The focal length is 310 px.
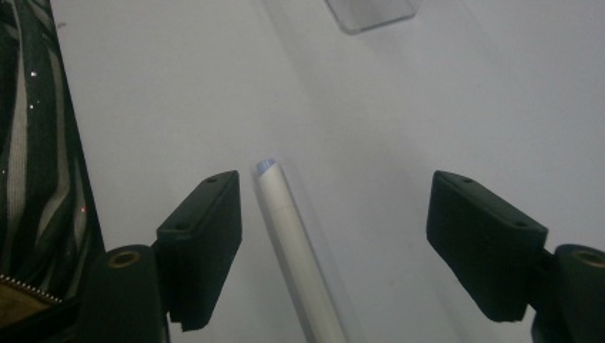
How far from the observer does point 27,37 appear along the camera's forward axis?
0.683 feet

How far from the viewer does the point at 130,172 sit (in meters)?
0.164

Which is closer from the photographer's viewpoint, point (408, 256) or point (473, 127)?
point (408, 256)

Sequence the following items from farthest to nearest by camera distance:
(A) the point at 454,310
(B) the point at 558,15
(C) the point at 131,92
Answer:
1. (B) the point at 558,15
2. (C) the point at 131,92
3. (A) the point at 454,310

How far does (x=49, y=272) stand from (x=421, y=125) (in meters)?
0.254

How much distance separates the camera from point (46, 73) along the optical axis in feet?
0.662

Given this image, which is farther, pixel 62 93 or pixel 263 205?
pixel 62 93

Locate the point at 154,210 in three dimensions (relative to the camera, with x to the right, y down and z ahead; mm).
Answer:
(-76, 20, 159)

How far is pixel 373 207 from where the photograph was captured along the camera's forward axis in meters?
0.172

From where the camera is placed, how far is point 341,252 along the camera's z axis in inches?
6.40

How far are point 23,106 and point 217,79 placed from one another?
0.123 metres

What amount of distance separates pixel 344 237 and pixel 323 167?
4.1 centimetres

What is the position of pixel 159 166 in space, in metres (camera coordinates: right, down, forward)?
(-0.077, -0.003, 0.167)

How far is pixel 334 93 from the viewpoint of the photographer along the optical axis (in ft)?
0.637

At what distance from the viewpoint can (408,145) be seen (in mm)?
188

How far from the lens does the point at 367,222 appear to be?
16.9cm

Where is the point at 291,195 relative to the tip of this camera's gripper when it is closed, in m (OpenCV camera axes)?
(-0.014, 0.006, 0.057)

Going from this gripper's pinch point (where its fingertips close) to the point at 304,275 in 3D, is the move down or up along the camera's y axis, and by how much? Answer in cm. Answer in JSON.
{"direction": "down", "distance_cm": 4.3}

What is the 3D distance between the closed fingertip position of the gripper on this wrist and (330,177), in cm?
6.3

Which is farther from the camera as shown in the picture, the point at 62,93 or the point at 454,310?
the point at 62,93

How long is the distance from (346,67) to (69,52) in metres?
0.169

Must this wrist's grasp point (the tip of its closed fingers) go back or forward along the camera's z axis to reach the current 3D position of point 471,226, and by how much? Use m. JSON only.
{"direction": "back", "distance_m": 0.032}

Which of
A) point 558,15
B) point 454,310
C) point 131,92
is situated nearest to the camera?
point 454,310

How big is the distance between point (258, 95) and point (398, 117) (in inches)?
3.45

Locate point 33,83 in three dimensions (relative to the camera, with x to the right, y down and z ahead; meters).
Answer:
(-0.171, -0.056, 0.196)

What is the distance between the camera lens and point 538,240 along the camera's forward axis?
0.218 feet

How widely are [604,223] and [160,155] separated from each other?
26.2 cm
